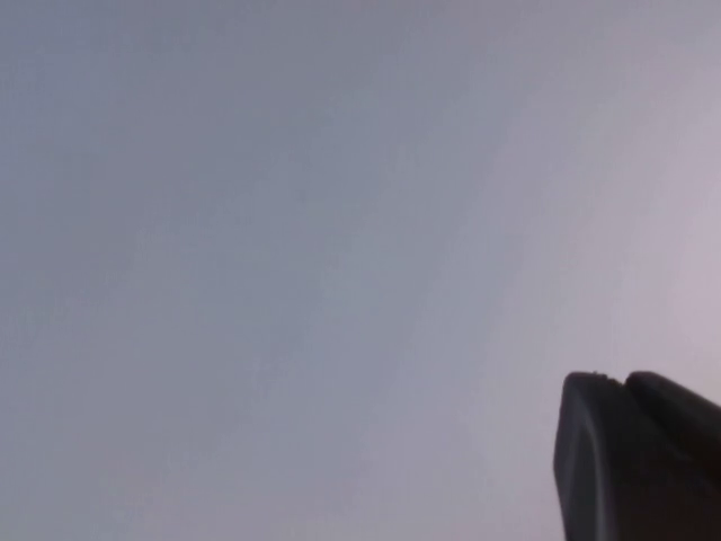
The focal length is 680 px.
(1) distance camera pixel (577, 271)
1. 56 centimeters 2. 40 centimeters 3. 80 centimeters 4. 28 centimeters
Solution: 2
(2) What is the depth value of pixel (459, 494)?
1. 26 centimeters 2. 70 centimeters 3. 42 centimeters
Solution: 3
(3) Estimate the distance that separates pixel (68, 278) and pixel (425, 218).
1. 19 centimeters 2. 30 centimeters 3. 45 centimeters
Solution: 1
